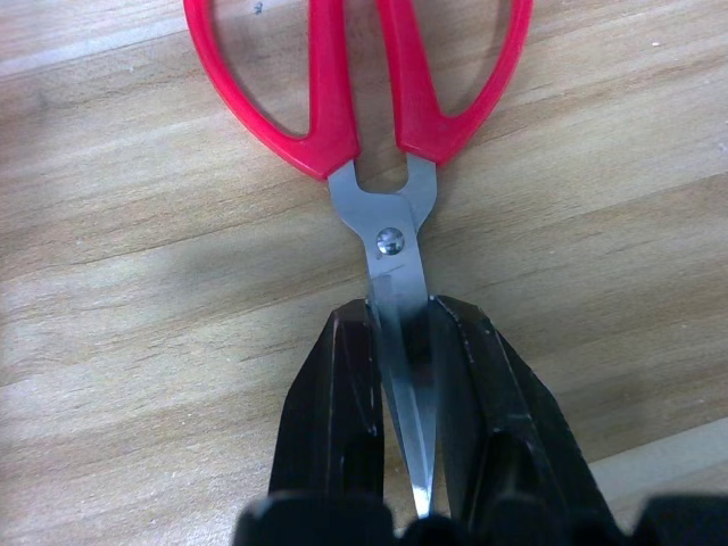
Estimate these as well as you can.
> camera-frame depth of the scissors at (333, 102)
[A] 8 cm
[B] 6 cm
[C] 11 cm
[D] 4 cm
C
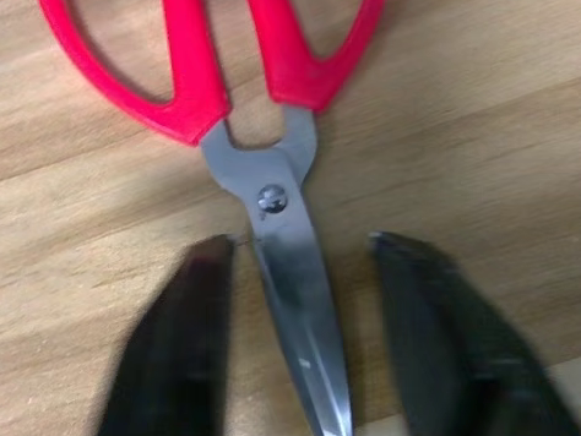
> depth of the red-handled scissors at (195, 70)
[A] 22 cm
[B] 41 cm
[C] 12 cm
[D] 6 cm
C
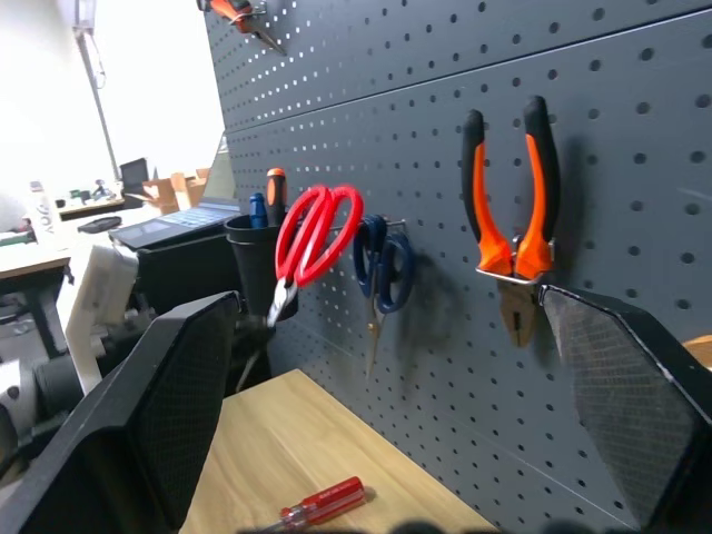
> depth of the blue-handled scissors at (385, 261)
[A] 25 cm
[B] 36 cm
B
